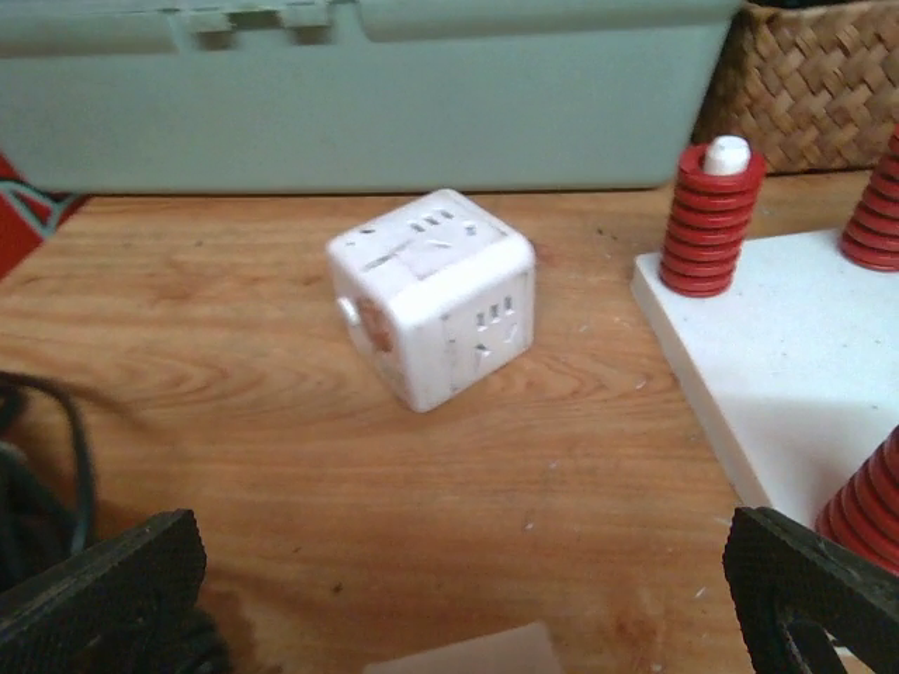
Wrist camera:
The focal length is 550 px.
[request] how far in front of the tool tip is the large spring near (867,513), along the approach
I need it in centimeters. Just the number.
[reply] 2.8
[request] Does aligning the hand with the large spring near (867,513) involve moving right? (Y/N)
[reply] Y
